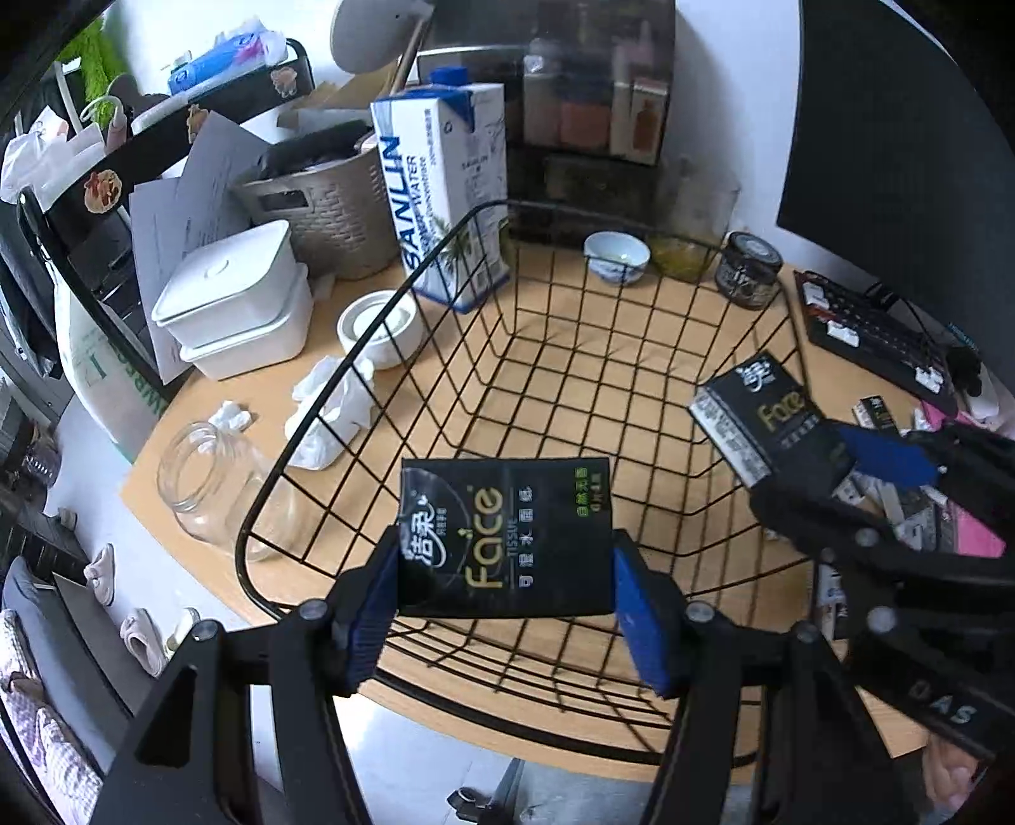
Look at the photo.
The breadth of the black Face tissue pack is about 2.3in.
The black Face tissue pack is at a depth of 4.0in.
